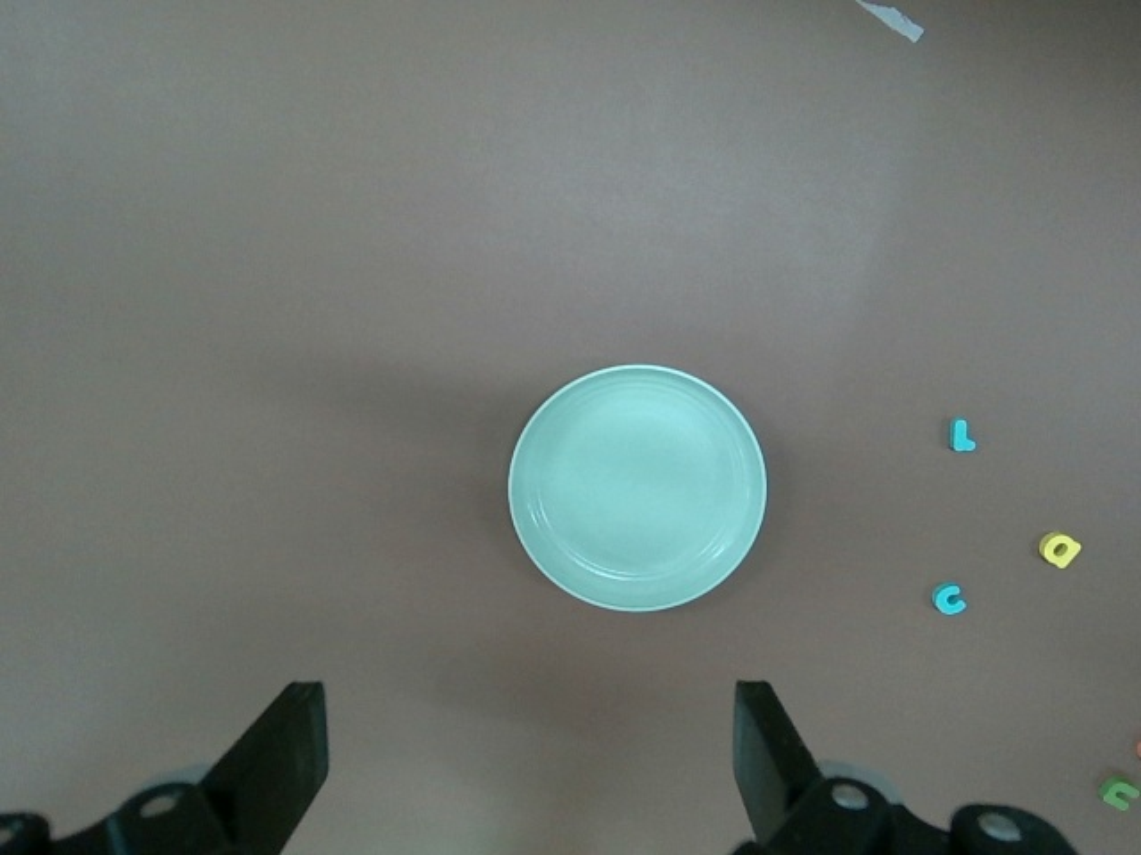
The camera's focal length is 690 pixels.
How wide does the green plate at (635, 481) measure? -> 19.7cm
